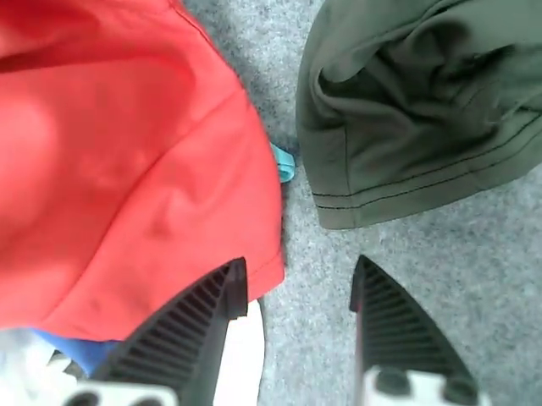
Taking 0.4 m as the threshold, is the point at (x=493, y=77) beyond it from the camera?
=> No.
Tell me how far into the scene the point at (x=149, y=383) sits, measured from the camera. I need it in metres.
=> Approximately 0.079 m.
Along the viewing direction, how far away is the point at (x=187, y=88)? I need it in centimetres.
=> Approximately 17.6 cm.
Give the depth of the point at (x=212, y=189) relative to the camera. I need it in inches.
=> Approximately 6.5 in.
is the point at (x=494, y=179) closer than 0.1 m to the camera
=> No.
